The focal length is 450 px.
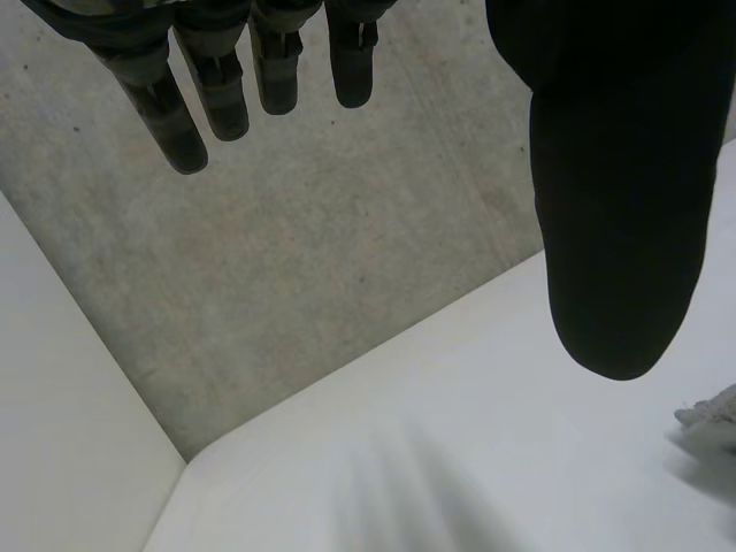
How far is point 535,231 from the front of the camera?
0.699m

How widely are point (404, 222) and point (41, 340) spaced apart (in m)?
0.477

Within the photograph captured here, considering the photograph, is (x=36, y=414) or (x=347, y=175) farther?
(x=347, y=175)

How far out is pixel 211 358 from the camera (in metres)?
0.653

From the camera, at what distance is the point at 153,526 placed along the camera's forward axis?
1.660 feet

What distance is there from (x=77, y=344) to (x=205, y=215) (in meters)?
0.229

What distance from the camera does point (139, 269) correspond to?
627mm

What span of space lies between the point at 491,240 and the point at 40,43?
67.0 centimetres

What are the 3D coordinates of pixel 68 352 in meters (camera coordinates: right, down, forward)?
(-0.359, 0.087, 0.534)

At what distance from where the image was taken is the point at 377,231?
0.665 m

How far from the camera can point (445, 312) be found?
0.668m

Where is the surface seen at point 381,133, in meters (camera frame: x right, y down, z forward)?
(0.017, -0.210, 0.650)

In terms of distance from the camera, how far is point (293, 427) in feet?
1.847

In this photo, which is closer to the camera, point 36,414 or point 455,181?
point 36,414

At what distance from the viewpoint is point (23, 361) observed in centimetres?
46.2

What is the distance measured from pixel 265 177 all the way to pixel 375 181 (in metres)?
0.157
